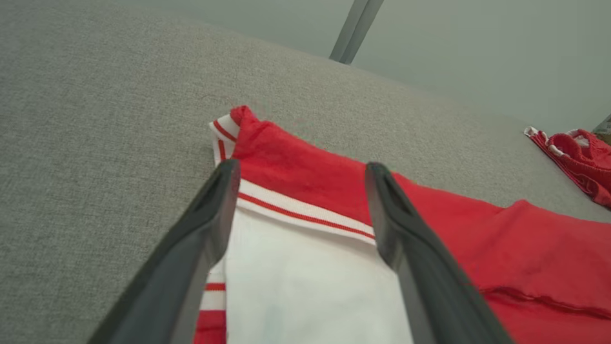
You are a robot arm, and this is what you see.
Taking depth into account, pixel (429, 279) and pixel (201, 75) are 24 cm apart.
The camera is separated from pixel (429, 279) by 7 cm.
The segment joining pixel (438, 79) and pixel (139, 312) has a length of 77 cm.
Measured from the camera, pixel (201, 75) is 26 cm away.
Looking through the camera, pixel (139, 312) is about 6 cm away.
